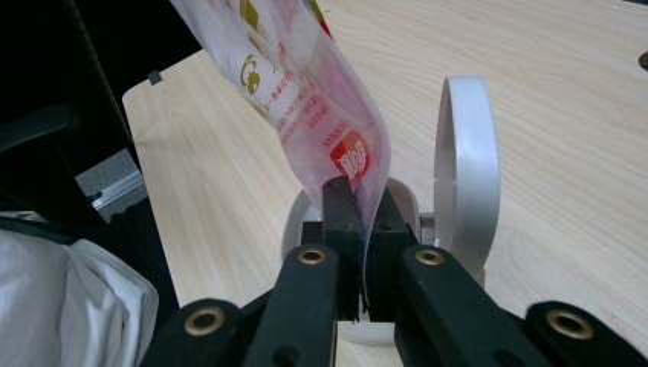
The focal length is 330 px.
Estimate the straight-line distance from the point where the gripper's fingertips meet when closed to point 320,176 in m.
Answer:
0.034

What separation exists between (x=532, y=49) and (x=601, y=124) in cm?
13.2

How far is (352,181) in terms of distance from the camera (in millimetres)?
114

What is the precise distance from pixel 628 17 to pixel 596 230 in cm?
29.3

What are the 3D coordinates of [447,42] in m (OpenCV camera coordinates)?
(0.162, -0.185, 0.433)

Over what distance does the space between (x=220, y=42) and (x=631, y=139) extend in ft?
1.112

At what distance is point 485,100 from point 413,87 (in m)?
0.303

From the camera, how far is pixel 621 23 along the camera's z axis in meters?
0.372

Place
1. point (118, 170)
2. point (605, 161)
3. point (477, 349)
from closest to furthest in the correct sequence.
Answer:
point (477, 349) < point (605, 161) < point (118, 170)

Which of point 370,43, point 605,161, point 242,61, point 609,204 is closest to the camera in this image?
point 242,61

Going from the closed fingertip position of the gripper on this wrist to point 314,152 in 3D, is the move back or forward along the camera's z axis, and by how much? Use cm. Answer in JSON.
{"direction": "forward", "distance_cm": 3.0}

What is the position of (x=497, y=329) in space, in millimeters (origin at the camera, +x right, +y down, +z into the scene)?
(27, 23, 51)

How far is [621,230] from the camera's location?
24.2 centimetres

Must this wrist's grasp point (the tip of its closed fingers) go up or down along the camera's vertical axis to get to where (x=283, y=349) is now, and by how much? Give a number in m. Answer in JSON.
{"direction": "down", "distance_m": 0.018}

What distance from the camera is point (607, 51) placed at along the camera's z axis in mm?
352

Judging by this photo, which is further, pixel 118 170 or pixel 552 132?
pixel 118 170

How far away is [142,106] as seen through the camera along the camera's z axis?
0.542m

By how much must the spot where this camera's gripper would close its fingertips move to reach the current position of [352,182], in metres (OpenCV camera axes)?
(0.001, -0.007, 0.001)

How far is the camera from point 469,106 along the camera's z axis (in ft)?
0.360

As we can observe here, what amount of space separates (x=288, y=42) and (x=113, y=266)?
401 mm

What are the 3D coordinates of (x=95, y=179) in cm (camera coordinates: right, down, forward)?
(-100.0, -1.5, 144.6)

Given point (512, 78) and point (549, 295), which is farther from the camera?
point (512, 78)

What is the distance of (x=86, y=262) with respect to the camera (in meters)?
0.387

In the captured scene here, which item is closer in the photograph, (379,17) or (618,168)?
(618,168)

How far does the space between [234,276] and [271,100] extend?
0.201 m

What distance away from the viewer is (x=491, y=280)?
244 mm

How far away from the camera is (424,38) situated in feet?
1.481
